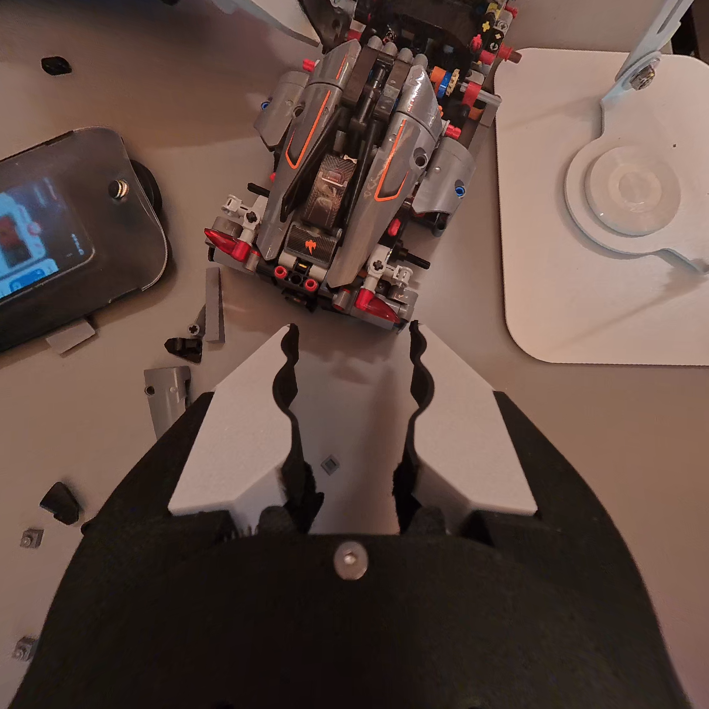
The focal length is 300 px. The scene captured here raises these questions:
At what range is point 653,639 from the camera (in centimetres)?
4.5

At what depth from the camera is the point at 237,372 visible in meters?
0.099

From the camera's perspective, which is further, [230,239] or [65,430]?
[65,430]

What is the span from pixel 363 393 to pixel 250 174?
6.43 inches

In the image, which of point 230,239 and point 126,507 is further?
point 230,239

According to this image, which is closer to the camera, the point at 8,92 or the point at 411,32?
the point at 411,32

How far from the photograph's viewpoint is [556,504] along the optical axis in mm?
62

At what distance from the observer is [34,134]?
0.196m

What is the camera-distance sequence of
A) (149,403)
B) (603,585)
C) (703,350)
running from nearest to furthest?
(603,585), (149,403), (703,350)

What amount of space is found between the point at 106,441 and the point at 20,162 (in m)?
0.176

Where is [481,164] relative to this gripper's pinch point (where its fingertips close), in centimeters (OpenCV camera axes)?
(8.7, -11.6, 5.3)

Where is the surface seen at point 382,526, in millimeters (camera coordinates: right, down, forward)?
(16, 100, 173)

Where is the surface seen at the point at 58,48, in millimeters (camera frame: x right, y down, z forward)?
(-203, -210, 204)

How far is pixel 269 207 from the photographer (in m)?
0.143

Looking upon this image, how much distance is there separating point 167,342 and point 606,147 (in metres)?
0.313

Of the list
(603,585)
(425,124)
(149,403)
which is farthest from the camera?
(149,403)

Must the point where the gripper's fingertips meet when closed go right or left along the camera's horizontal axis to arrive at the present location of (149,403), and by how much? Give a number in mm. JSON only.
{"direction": "left", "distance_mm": 116}

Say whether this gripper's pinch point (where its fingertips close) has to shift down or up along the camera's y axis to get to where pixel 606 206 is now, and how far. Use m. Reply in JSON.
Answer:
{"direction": "up", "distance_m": 0.080}

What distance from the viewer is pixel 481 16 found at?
17.1cm

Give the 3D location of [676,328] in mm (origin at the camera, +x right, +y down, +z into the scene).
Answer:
(206, -17, 191)

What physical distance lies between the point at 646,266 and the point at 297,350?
0.233 meters

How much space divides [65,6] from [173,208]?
172 millimetres

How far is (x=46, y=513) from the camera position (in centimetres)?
16.7

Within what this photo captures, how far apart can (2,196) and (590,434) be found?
0.378 metres

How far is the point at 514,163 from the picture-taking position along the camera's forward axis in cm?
20.3

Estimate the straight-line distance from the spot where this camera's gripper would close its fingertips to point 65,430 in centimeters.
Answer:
18.0

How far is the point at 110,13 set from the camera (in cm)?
20.9
